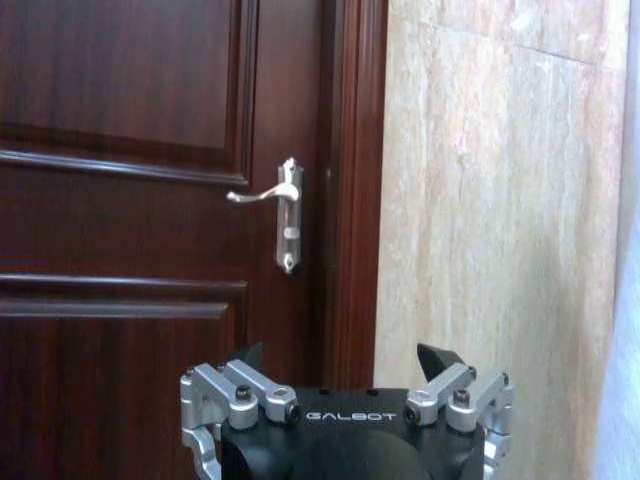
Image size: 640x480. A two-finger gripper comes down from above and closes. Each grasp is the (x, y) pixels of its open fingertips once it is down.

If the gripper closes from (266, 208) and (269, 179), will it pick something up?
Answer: Yes

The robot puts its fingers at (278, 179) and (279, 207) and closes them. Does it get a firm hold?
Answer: Yes

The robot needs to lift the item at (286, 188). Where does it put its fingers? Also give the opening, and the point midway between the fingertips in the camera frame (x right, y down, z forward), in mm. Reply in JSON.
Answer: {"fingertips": [[262, 184], [264, 209]], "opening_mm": 30, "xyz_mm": [-106, -63, 529]}

